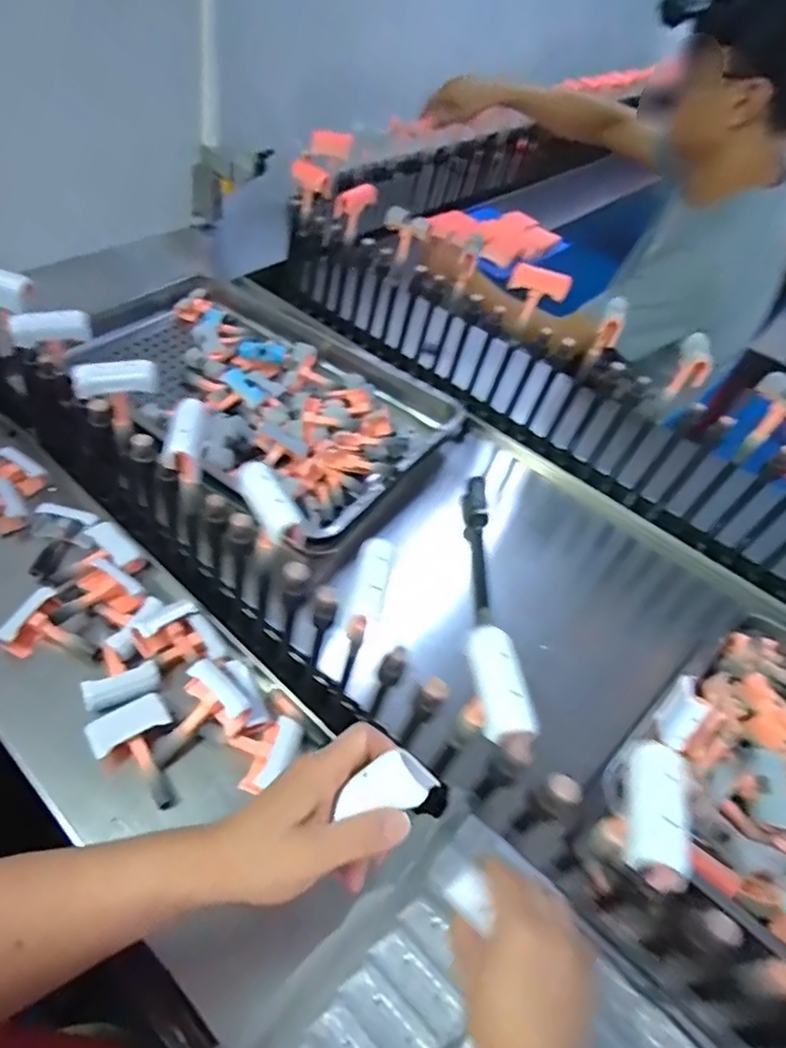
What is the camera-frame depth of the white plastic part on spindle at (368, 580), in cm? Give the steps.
Edges: (386, 539), (366, 623)
Actual size parallel to the image plane ≈ 6.7 cm
Size in the image = sqrt((386 - 366)^2 + (623 - 539)^2) = 86 px
Focal length ≈ 610 px
Distance = focal length * actual size / size in the image = 610 * 6.7 / 86 = 47.5 cm
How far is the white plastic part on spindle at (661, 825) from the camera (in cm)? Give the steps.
Edges: (656, 740), (656, 890)
Actual size parallel to the image plane ≈ 9.3 cm
Size in the image = 890 - 740 = 150 px
Distance = focal length * actual size / size in the image = 610 * 9.3 / 150 = 37.8 cm
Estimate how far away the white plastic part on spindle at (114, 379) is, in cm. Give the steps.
Edges: (71, 383), (158, 375)
Actual size parallel to the image plane ≈ 8.9 cm
Size in the image = sqrt((158 - 71)^2 + (383 - 375)^2) = 87 px
Distance = focal length * actual size / size in the image = 610 * 8.9 / 87 = 62.4 cm
